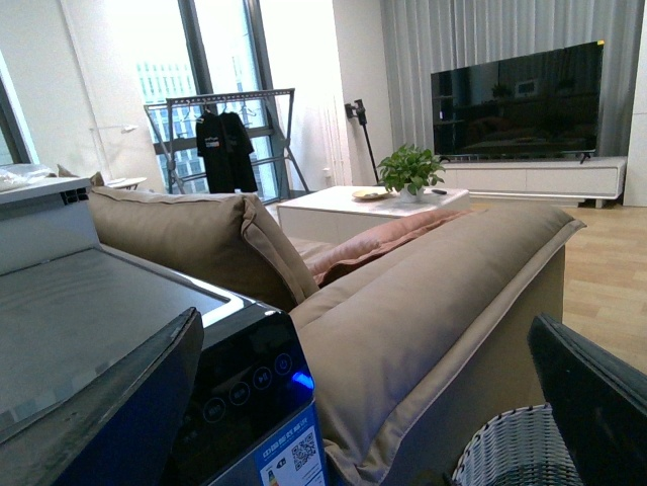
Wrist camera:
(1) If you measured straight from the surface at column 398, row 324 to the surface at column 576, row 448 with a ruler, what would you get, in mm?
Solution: That's roughly 505 millimeters.
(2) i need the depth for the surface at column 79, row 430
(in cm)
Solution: 6.2 centimeters or so.
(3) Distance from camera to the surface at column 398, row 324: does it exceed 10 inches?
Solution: yes
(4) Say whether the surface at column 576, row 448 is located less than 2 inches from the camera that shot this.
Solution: no
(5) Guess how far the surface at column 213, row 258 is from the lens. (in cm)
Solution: 74.2 centimeters, roughly.
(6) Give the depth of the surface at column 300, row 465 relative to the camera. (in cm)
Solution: Somewhere near 36.7 centimeters.
